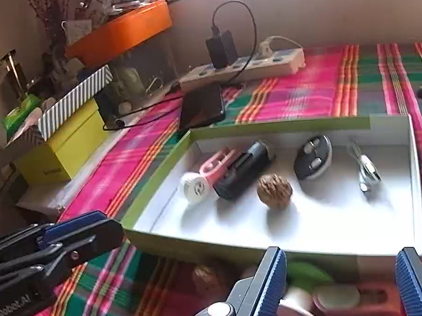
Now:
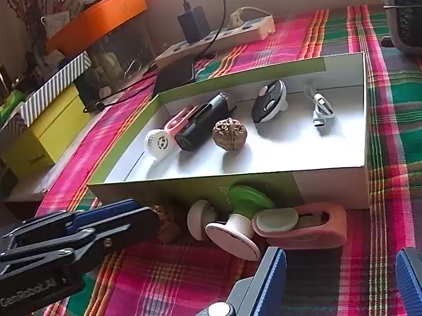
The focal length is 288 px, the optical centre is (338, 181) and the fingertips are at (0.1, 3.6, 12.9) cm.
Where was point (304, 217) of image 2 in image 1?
[364, 296]
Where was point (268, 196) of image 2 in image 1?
[328, 273]
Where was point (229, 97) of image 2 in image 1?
[269, 146]
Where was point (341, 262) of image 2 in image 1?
out of view
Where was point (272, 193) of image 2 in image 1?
[333, 270]
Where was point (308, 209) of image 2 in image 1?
[366, 287]
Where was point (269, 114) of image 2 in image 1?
[315, 173]
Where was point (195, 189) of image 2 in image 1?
[248, 256]
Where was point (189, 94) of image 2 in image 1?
[223, 134]
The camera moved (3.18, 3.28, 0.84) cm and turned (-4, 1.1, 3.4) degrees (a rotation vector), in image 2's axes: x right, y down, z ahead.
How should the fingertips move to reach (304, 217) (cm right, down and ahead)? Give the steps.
Same point in image 1: (364, 296)
Lens distortion: small
With the camera's turn undone = (364, 296) rotated by (4, -1.1, -3.4) degrees = (364, 272)
Parallax in x = 364 - 304 = 60 px
Pixels from centre = 364 - 338 = 26 px
Depth = (focal length * move right - pixels from centre * move ahead) / parallax = (288 * 3.18 - 26 * 0.84) / 60 = (915.84 - 21.84) / 60 = 894 / 60 = 14.9 cm
Right of the camera = (x - centre x) * depth / focal length = (304 - 338) * 14.9 / 288 = -1.8 cm
Down from the camera = (y - centre y) * depth / focal length = (217 - 181) * 14.9 / 288 = 1.9 cm
Offset = (right, down, depth) - fingertips = (-1.8, 1.9, 14.9) - (0.1, 3.6, 12.9) = (-1.9, -1.7, 2.0) cm
Between the fingers? no
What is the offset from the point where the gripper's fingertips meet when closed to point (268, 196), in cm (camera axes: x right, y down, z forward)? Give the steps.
Same point in image 1: (328, 273)
Lens distortion: small
With the camera's turn undone = (328, 273) rotated by (4, -1.1, -3.4) degrees = (327, 252)
Parallax in x = 327 - 268 = 59 px
Pixels from centre = 327 - 338 = -11 px
Depth = (focal length * move right - pixels from centre * move ahead) / parallax = (288 * 3.18 - (-11) * 0.84) / 59 = (915.84 - (-9.24)) / 59 = 925.08 / 59 = 15.7 cm
Right of the camera = (x - centre x) * depth / focal length = (268 - 338) * 15.7 / 288 = -3.8 cm
Down from the camera = (y - centre y) * depth / focal length = (196 - 181) * 15.7 / 288 = 0.8 cm
Offset = (right, down, depth) - fingertips = (-3.8, 0.8, 15.7) - (0.1, 3.6, 12.9) = (-3.9, -2.8, 2.8) cm
Between the fingers? no
